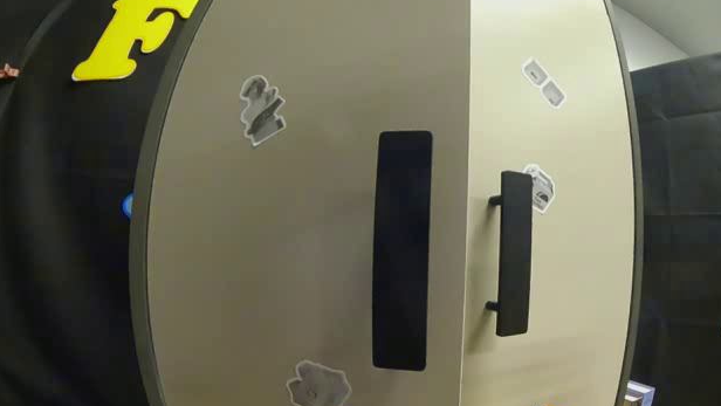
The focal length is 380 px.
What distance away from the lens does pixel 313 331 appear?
228 millimetres

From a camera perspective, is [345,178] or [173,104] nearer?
[345,178]

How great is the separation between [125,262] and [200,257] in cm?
55.1

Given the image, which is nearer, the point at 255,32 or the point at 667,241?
the point at 255,32

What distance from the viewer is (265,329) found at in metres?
0.24

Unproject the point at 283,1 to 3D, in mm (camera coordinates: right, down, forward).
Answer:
(-79, -203, 287)

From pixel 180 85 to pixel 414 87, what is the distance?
21.2cm

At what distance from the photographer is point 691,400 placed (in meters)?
0.64

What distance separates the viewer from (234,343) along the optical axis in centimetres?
24.5

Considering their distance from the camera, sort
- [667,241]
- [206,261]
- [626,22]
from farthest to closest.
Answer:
1. [626,22]
2. [667,241]
3. [206,261]

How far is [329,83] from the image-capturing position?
253 millimetres

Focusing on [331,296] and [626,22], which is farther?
[626,22]

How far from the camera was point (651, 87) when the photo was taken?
1.00 m

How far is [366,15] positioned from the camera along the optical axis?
25.8 centimetres

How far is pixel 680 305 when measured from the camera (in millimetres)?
796

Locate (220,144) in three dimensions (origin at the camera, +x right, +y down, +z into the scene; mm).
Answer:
(-109, -52, 272)

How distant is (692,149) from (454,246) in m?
1.19

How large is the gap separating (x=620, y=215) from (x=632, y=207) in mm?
39

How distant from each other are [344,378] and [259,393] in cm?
7.3

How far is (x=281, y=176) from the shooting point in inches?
9.86

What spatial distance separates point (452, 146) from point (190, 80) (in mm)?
240

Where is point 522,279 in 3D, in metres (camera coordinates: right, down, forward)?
(0.093, 0.049, 0.196)

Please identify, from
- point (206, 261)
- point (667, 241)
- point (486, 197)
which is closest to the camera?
point (486, 197)
